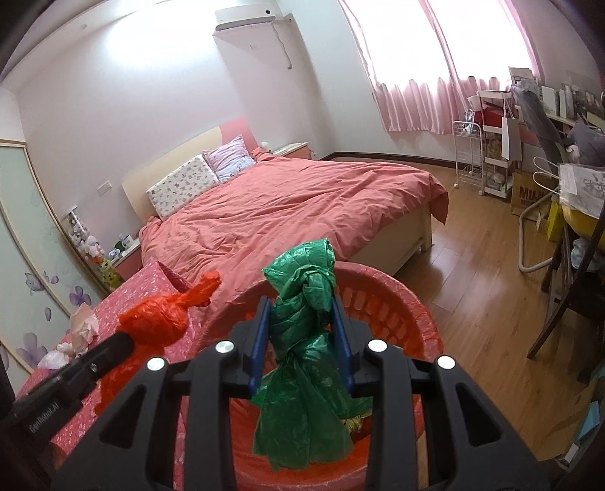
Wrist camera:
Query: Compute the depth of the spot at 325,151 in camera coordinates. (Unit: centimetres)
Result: 305.9 centimetres, roughly.
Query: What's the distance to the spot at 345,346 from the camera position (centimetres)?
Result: Depth: 8.1 centimetres.
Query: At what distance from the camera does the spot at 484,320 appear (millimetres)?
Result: Approximately 744 millimetres.
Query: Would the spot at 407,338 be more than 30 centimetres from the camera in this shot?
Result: No
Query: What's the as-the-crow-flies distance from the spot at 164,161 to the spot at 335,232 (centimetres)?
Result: ~204.8 centimetres
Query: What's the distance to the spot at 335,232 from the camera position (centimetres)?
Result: I'd say 77.0 centimetres.
